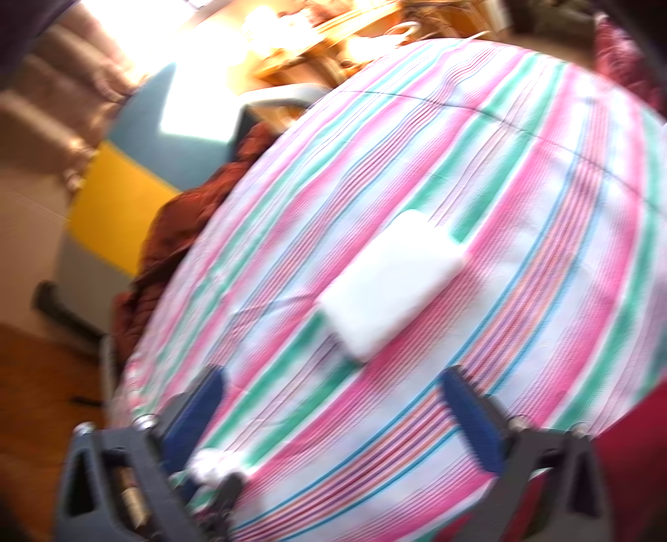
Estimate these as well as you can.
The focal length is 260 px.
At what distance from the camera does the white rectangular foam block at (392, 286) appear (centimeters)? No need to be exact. Approximately 16 centimeters.
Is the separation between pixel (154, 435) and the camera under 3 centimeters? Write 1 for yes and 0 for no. 0
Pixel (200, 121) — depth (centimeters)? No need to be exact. Approximately 64 centimeters.
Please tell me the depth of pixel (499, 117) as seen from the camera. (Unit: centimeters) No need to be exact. Approximately 16 centimeters.
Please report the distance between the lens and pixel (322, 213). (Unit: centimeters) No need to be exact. Approximately 24 centimeters.
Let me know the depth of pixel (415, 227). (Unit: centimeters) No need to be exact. Approximately 16 centimeters.
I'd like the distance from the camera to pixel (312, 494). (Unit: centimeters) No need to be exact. Approximately 15 centimeters.
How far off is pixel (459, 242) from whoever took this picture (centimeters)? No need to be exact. Approximately 16 centimeters.
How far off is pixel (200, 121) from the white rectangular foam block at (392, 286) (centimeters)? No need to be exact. Approximately 89 centimeters.
